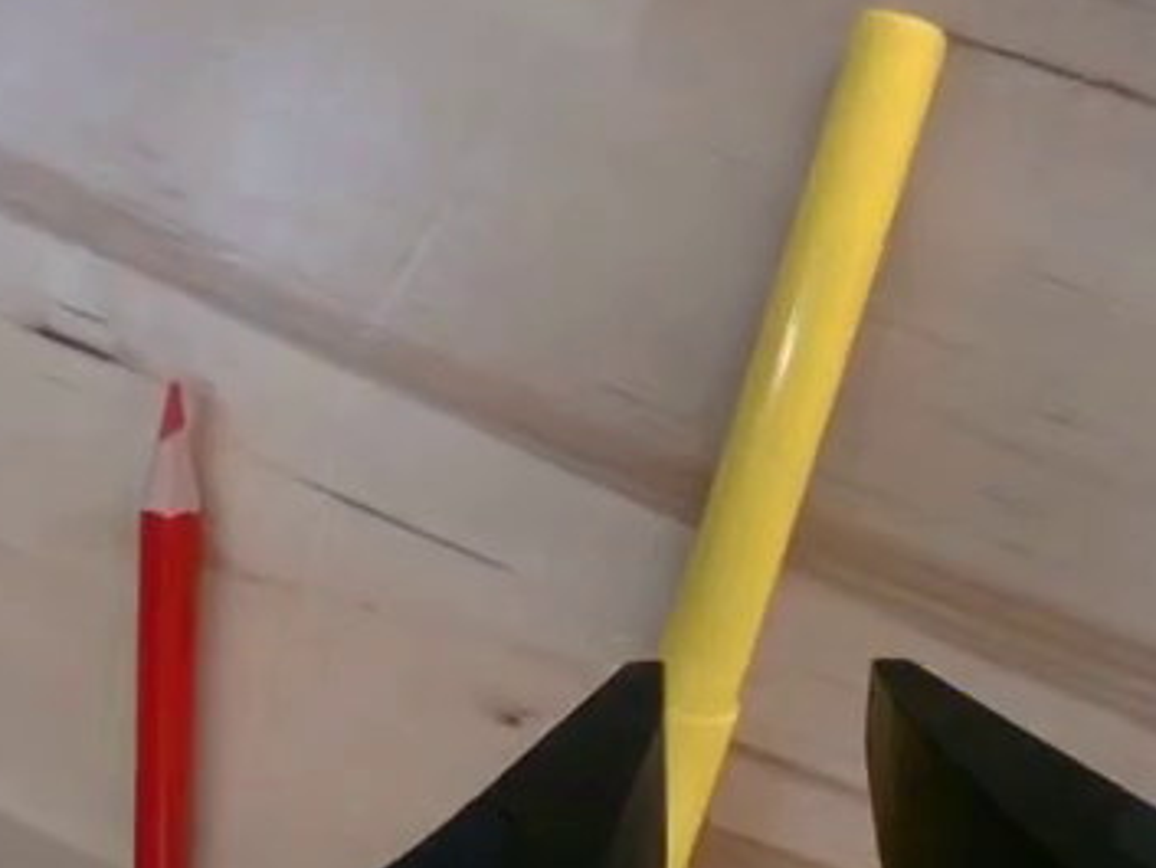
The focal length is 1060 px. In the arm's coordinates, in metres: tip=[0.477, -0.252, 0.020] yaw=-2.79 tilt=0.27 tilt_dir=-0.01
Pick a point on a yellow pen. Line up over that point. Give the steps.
Yellow pen: at (781, 411)
Where the gripper would land: (804, 634)
Offset right in the image ≈ -0.003 m
Offset up in the image ≈ 0.028 m
Image right, in the arm's axes = (cos(yaw), sin(yaw)) = (cos(-2.79), sin(-2.79)) = (-0.939, -0.344)
Image up, in the arm's axes = (-sin(yaw), cos(yaw)) = (0.344, -0.939)
Move = offset right × image right + offset up × image up = -0.003 × (-0.939, -0.344) + 0.028 × (0.344, -0.939) = (0.012, -0.025) m
New position = tip + move = (0.477, -0.252) + (0.012, -0.025) = (0.489, -0.277) m
Distance to move = √(0.012² + (-0.025)²) = 0.028 m
Lined up already (within 0.02 m)? 0.028 ≥ 0.02, so no
